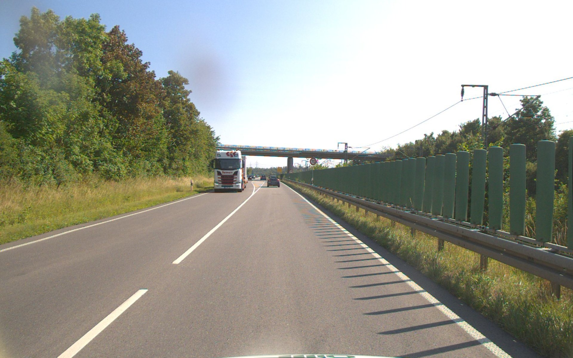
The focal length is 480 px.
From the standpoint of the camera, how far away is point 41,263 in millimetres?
8420

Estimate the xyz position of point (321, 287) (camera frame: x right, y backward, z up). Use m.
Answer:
(0.42, -6.64, -1.46)

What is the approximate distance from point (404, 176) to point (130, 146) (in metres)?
27.1

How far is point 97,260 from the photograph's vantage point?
8.62 metres

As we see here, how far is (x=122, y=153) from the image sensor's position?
105ft

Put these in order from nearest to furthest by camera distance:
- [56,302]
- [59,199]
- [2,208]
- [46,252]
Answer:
1. [56,302]
2. [46,252]
3. [2,208]
4. [59,199]

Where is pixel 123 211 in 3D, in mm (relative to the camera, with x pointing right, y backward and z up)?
(-6863, -19758, -1396)

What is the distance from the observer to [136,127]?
117 ft

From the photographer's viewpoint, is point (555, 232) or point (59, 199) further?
point (59, 199)

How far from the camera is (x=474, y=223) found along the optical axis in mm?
8127

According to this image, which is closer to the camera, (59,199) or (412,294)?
(412,294)

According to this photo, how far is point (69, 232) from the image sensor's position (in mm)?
12974

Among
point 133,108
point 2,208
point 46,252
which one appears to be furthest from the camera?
point 133,108

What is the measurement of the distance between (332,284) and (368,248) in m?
3.45

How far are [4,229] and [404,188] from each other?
426 inches

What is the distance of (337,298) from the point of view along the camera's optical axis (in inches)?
238

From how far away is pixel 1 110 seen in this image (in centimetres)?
2019

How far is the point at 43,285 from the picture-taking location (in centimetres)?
661

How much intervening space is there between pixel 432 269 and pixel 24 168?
1763 centimetres

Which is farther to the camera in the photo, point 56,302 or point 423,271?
point 423,271

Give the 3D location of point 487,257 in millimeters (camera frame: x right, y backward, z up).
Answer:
(3069, -7539, -1213)

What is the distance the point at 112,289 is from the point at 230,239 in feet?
16.8

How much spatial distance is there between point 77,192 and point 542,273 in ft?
73.7
